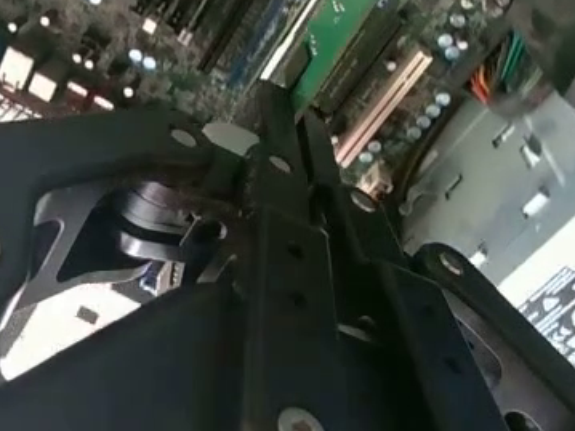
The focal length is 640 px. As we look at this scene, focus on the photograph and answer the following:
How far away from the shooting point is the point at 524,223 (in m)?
0.279

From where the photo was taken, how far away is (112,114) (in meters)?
0.109

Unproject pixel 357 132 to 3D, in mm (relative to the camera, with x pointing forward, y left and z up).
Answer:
(382, -42, 50)

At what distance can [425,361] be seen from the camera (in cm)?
8.8

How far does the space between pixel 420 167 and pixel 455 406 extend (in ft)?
1.053

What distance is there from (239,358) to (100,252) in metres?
0.043

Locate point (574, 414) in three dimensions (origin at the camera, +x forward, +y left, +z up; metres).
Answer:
(0.102, -0.043, -0.030)

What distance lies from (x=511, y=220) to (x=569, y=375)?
0.186 m

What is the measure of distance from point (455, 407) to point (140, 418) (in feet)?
0.128

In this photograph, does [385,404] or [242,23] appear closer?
[385,404]

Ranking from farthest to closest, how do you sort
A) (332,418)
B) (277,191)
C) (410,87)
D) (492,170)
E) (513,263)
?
1. (410,87)
2. (492,170)
3. (513,263)
4. (277,191)
5. (332,418)

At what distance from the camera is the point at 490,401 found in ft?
0.287

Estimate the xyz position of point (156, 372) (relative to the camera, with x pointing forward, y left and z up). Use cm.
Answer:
(7.5, 1.5, -1.8)

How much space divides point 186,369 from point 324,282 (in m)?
0.025

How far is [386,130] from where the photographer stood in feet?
1.279

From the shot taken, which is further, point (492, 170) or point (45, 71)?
point (45, 71)

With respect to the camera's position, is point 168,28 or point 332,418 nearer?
point 332,418

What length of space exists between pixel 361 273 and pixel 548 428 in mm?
37

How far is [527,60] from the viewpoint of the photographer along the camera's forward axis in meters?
0.318

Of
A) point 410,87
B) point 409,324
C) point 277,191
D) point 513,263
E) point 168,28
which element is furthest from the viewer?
point 410,87

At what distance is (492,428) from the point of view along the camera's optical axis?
8.3 cm

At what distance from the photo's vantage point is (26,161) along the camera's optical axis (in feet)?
0.290

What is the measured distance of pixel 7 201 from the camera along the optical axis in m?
0.081
